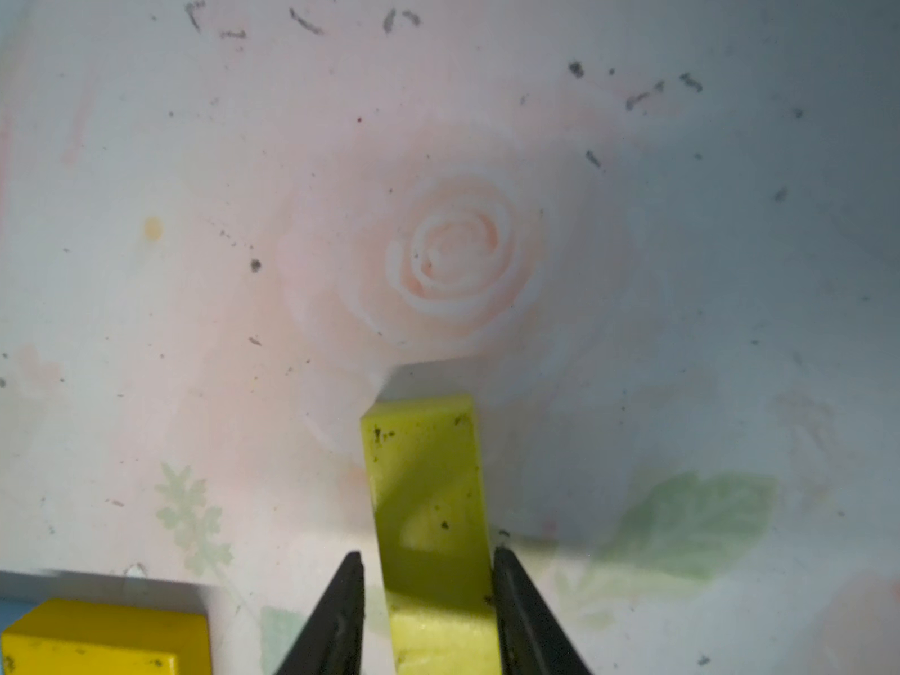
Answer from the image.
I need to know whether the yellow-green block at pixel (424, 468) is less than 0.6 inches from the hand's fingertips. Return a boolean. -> false
